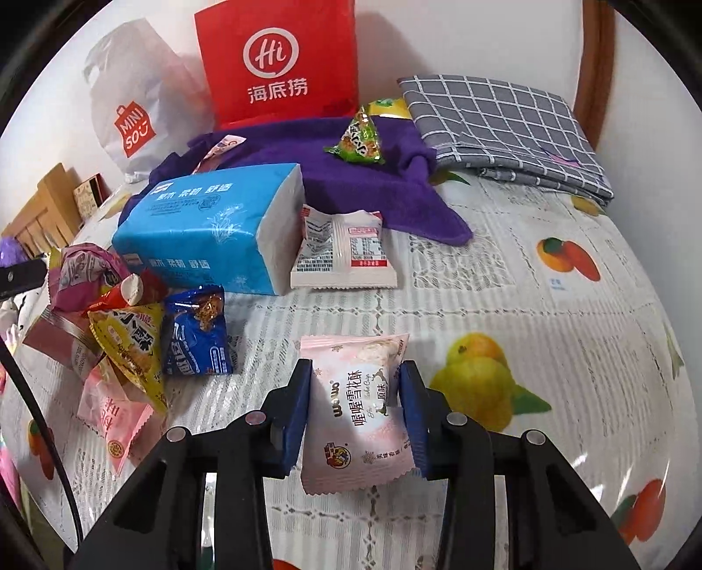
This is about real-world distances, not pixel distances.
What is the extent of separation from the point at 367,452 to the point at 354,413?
1.7cm

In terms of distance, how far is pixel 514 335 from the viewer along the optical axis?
151 mm

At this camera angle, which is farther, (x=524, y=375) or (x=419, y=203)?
(x=419, y=203)

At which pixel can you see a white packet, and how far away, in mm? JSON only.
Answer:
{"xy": [342, 250], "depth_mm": 174}

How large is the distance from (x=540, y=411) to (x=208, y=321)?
203mm

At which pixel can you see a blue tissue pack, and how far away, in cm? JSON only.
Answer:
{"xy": [211, 229], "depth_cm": 13.9}

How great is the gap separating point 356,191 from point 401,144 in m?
0.119

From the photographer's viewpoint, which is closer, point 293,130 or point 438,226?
point 438,226

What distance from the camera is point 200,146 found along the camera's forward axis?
0.324 meters

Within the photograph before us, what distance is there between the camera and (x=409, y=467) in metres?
0.096

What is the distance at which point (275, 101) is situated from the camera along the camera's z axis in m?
0.310

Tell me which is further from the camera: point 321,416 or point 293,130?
point 293,130

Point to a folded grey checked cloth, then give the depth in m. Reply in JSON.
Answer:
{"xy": [505, 126], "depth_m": 0.298}

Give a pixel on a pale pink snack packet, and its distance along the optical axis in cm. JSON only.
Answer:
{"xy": [357, 412], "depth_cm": 9.6}

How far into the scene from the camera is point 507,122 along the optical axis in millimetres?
303

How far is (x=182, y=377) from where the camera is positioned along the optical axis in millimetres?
140

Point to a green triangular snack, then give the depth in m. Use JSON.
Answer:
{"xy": [357, 139], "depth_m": 0.256}

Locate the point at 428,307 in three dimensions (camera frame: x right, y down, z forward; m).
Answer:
(0.046, 0.006, 0.169)

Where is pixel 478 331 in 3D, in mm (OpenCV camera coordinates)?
(76, 21, 155)

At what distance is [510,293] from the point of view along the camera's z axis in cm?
17.2

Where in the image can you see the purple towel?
[369, 175]

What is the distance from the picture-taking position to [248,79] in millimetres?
274

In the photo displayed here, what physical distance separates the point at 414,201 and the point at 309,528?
0.723 feet
